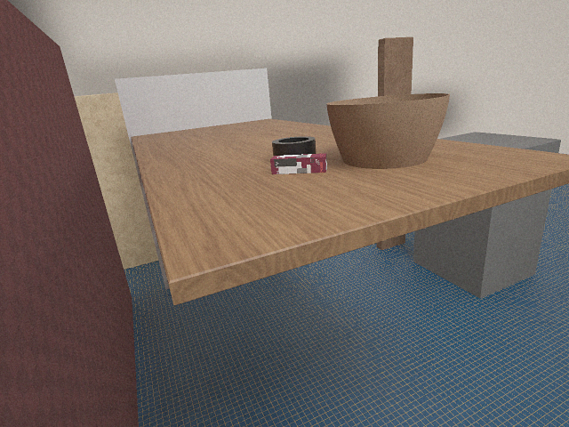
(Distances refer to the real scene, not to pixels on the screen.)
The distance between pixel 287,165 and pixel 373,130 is 0.185 m.
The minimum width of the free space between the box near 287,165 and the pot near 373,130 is 0.037 m.
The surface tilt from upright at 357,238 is 0°.
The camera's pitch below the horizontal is 20°.
